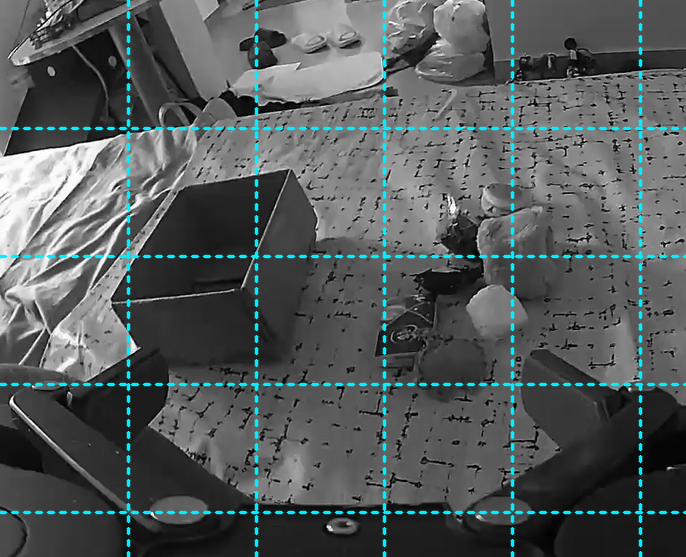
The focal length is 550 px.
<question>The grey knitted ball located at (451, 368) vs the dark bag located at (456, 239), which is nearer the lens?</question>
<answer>the grey knitted ball</answer>
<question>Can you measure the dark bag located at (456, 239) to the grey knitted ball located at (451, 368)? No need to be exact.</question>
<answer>151 mm</answer>
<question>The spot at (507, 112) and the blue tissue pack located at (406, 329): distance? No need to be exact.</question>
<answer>407 mm</answer>
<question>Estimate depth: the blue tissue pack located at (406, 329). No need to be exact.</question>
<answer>482 mm</answer>
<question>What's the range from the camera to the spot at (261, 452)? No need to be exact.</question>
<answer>459 mm</answer>
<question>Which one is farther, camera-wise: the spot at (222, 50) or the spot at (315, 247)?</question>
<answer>the spot at (222, 50)</answer>
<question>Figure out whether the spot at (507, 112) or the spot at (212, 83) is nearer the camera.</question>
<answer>the spot at (507, 112)</answer>
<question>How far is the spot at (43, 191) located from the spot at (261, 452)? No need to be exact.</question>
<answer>849 mm</answer>
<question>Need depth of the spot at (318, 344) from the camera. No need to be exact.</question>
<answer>529 mm</answer>
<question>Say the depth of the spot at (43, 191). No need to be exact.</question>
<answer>1016 mm</answer>
